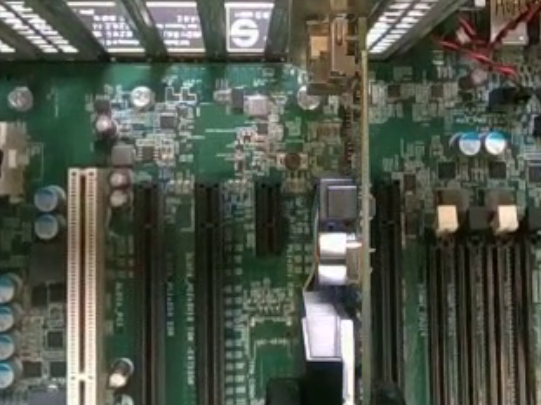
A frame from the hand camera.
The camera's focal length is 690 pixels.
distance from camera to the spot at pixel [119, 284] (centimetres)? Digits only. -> 23.6
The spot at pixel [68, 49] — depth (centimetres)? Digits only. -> 22.1
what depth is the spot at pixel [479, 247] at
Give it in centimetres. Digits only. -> 24.1
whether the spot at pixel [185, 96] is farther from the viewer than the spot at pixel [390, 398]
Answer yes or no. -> yes
